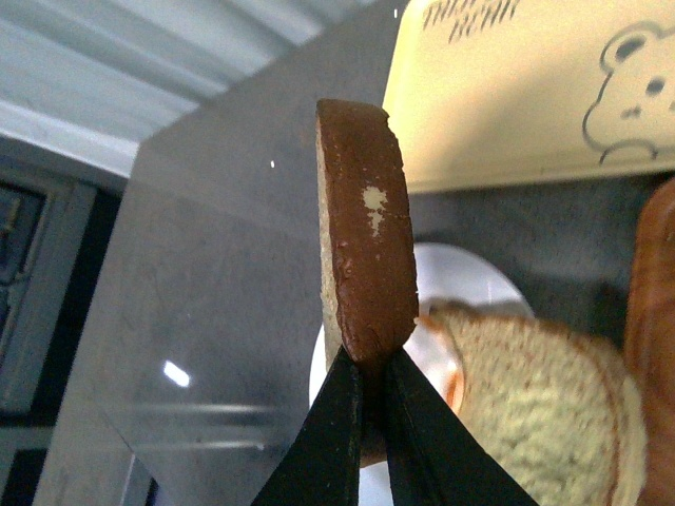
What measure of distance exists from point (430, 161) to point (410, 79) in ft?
0.334

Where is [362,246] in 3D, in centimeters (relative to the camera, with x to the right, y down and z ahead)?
(0.5, -0.3, 9.0)

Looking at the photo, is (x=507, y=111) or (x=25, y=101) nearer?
(x=507, y=111)

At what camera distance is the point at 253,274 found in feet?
1.754

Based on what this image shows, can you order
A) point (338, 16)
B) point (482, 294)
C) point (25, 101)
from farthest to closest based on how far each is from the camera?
point (25, 101)
point (338, 16)
point (482, 294)

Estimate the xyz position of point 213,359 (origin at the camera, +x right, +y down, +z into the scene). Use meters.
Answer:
(-0.165, 0.136, 0.557)

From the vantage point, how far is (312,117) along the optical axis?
20.46 inches

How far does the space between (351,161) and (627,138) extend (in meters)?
0.225

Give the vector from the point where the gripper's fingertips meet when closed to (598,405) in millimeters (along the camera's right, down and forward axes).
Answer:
(99, 38, 70)

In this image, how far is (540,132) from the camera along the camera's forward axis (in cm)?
28.6

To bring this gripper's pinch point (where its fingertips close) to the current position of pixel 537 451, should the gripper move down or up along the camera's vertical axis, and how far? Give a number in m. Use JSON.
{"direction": "down", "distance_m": 0.065}

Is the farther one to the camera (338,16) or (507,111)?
(338,16)

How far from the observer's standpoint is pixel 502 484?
60 mm

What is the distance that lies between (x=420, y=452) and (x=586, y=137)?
0.261 m

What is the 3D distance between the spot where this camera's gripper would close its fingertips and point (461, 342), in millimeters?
159

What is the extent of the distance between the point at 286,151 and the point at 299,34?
19.3 centimetres

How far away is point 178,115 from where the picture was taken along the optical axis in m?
0.939

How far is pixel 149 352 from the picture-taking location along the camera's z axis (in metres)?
0.732

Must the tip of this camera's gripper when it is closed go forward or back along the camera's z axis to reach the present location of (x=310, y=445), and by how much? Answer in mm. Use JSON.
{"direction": "back", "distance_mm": 34}

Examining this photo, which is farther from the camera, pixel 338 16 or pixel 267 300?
pixel 338 16

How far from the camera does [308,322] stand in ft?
1.403

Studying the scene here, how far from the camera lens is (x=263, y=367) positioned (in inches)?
18.38

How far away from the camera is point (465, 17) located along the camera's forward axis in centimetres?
36.9

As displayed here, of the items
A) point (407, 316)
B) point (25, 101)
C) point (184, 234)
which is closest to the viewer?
point (407, 316)

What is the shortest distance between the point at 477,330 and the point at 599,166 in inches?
4.91

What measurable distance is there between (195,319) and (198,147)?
1.180 ft

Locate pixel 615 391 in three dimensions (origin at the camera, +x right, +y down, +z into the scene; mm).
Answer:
(112, 54, 168)
